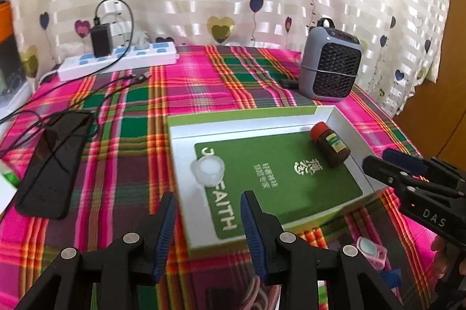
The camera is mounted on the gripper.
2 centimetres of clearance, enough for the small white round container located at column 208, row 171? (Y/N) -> N.
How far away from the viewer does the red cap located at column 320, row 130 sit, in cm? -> About 24.1 centimetres.
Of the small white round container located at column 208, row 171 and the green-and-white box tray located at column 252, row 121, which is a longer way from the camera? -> The green-and-white box tray.
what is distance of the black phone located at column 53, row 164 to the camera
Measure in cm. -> About 20.1 centimetres.
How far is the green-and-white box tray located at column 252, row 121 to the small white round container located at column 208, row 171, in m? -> About 0.098 metres.
